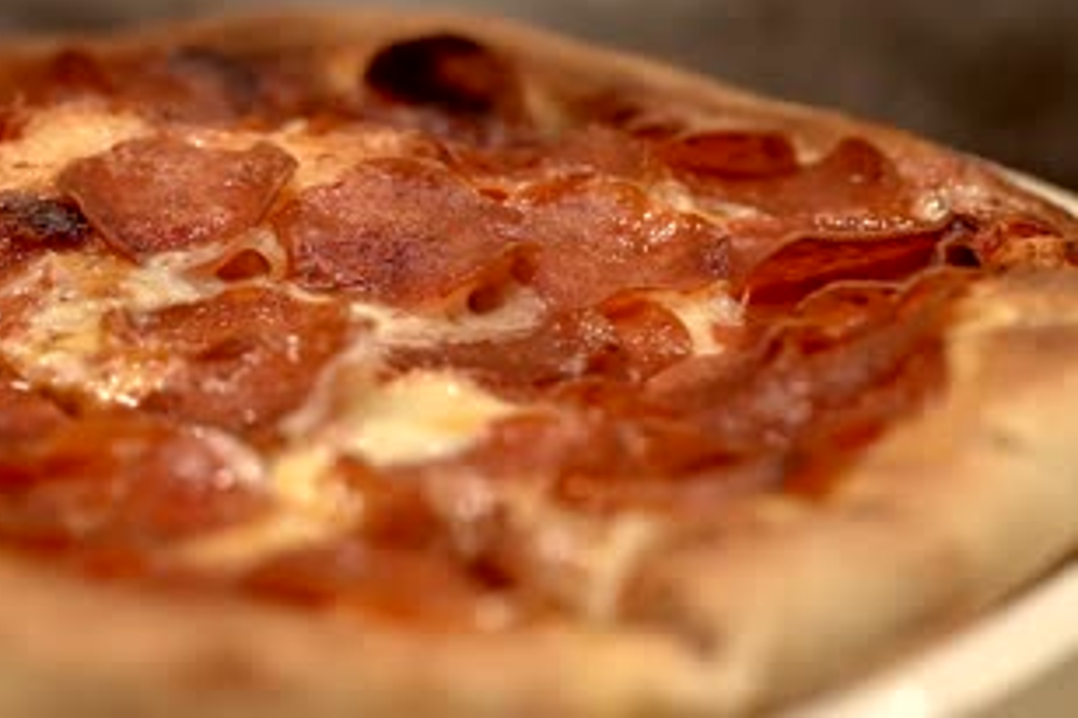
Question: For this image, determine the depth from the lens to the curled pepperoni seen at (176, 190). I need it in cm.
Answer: 55.7

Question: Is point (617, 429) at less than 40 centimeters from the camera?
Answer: no

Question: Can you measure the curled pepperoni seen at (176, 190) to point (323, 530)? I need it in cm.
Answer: 11.7

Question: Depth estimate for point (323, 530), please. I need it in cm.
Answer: 45.2

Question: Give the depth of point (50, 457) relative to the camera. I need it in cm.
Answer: 46.0

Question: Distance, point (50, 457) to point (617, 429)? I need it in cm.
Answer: 7.9

